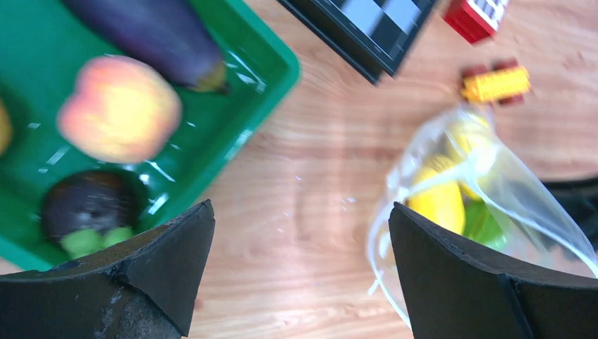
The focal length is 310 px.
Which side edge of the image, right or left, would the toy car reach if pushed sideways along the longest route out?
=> left
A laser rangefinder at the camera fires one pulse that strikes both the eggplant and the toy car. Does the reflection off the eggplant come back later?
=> no
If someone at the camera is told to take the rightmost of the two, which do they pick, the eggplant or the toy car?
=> the toy car
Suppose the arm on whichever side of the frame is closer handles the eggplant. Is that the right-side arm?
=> no
